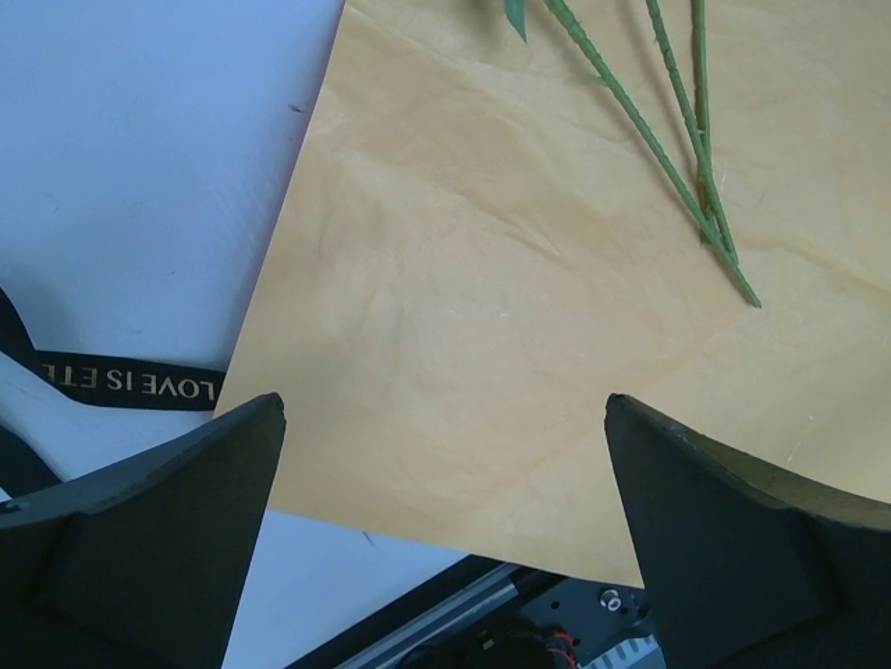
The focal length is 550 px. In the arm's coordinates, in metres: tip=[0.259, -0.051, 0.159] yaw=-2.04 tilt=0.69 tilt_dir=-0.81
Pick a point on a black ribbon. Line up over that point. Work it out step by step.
Black ribbon: at (91, 379)
Spot straight below the gripper: (373, 314)
Error right in the image ≈ -0.134 m
Error up in the image ≈ -0.025 m
Image right, in the arm's axes = (cos(yaw), sin(yaw)) = (cos(-2.04), sin(-2.04)) = (-0.452, -0.892)
Image up, in the arm's axes = (-sin(yaw), cos(yaw)) = (0.892, -0.452)
Move = error right * image right + error up * image up = -0.134 * (-0.452, -0.892) + (-0.025) * (0.892, -0.452) = (0.038, 0.131) m
New position = tip + move = (0.259, -0.051) + (0.038, 0.131) = (0.297, 0.080) m
Length of the move = sqrt(0.038^2 + 0.131^2) = 0.136 m
Already lined up (within 0.02 m)? 0.136 >= 0.02, so no
